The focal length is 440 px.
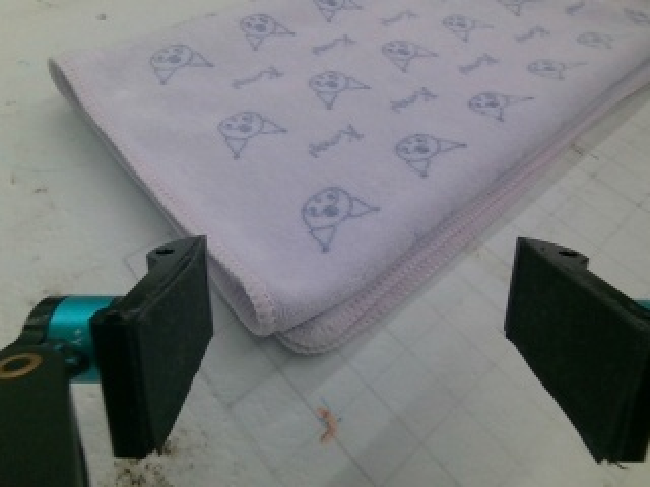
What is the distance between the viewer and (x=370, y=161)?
0.623 ft

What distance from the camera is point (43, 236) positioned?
0.556 feet

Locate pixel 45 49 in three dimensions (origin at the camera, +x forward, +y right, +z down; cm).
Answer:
(24.1, -15.6, -10.8)

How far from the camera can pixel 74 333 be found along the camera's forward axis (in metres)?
0.08

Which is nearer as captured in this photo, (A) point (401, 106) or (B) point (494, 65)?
(A) point (401, 106)

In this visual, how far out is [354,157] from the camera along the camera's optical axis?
0.625 feet

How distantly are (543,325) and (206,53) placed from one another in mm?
203

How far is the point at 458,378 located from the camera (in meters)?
0.15

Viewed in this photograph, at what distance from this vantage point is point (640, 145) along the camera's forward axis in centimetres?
23.6

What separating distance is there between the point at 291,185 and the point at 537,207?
113 mm

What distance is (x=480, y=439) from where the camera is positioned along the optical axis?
14.0cm

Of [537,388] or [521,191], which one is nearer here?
[537,388]

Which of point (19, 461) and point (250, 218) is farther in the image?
point (250, 218)

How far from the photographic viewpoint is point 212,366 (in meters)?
0.15

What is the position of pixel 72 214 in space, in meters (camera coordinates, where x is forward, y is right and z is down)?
(0.177, -0.103, -0.012)

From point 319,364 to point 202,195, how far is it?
78 millimetres

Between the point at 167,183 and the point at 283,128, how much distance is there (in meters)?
0.06

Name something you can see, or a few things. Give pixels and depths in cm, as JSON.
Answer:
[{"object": "towel", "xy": [374, 153], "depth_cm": 19.3}]
